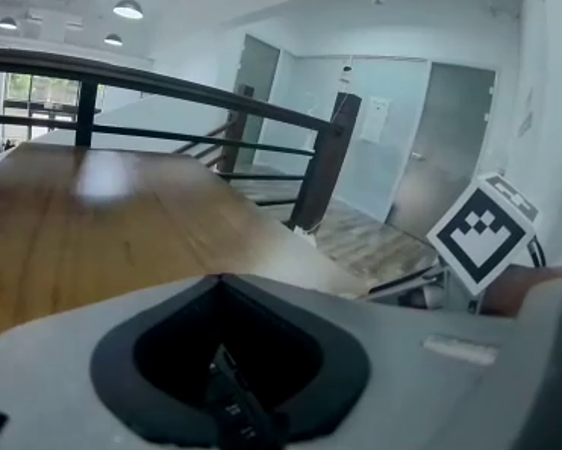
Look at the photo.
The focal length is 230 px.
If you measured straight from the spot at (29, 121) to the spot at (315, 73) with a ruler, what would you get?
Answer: Around 444 cm
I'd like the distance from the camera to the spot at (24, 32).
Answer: Around 181 cm
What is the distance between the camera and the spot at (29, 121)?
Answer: Around 41 cm
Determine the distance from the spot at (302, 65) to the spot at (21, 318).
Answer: Around 498 cm
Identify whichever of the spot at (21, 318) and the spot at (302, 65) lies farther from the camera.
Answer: The spot at (302, 65)
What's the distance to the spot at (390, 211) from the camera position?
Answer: Around 349 cm
